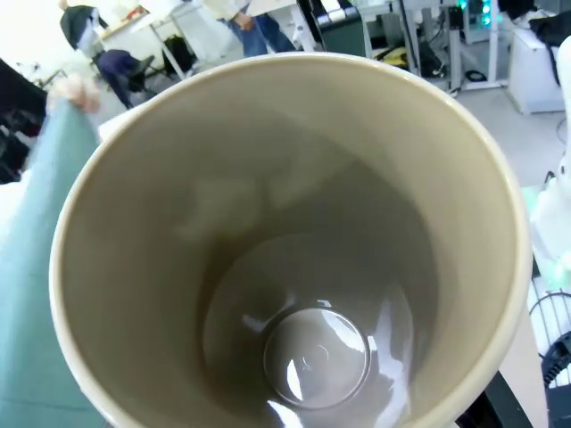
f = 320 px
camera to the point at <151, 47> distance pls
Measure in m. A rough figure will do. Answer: Seen from the camera, the point at <151, 47> lies at a depth of 3.1 m.
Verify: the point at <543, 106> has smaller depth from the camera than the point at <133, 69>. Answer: yes
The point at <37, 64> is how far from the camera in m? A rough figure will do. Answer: In camera coordinates, the point at <37, 64> has a depth of 3.1 m.
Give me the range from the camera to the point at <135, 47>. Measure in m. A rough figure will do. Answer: The camera sees the point at <135, 47> at a depth of 3.1 m.
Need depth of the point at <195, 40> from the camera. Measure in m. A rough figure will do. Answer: From the viewpoint of this photo, the point at <195, 40> is 3.2 m away.
